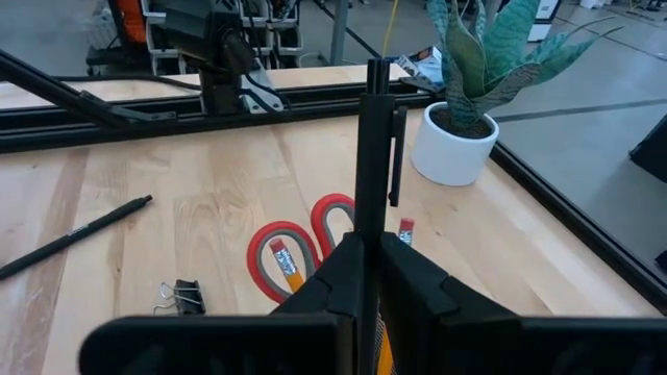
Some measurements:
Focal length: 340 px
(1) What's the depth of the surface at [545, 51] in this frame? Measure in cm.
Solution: 34.9 cm
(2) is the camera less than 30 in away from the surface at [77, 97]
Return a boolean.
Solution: true
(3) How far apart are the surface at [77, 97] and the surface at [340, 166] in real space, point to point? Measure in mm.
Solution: 329 mm
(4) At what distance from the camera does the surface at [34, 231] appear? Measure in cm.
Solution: 33.0 cm
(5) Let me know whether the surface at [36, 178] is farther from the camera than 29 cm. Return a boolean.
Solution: true
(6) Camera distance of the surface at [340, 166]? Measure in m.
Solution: 0.457 m
